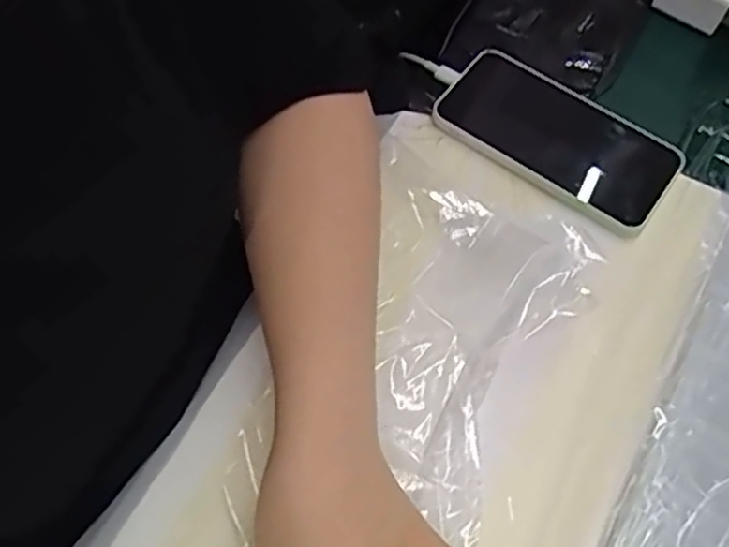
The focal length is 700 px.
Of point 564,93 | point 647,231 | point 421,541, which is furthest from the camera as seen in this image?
point 564,93

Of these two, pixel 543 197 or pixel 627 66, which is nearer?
pixel 543 197

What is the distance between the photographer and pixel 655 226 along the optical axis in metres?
0.437

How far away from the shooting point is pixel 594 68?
0.499m

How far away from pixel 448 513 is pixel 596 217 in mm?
204

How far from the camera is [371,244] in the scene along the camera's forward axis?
38.0cm

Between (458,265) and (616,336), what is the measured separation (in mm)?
100

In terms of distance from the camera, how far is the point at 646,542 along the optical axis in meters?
0.343

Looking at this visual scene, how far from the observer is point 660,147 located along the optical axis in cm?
46.4

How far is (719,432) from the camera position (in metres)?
0.362

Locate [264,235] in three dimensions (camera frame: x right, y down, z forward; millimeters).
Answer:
(-51, -19, 359)

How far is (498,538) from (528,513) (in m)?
0.023

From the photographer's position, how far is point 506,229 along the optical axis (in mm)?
425

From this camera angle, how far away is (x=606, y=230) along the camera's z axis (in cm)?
44.0

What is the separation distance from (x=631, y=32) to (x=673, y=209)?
0.161 m

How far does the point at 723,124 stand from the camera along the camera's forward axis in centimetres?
47.9

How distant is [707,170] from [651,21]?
130 mm

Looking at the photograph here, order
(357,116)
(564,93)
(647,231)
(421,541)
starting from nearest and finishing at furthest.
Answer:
(421,541) → (357,116) → (647,231) → (564,93)

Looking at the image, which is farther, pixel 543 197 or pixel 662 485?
pixel 543 197

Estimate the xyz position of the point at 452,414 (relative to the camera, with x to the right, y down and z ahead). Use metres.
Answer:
(0.049, 0.079, 0.392)

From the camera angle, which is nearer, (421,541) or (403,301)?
(421,541)

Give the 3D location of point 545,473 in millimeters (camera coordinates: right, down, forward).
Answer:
(104, 114, 402)

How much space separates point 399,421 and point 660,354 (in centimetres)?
14.8
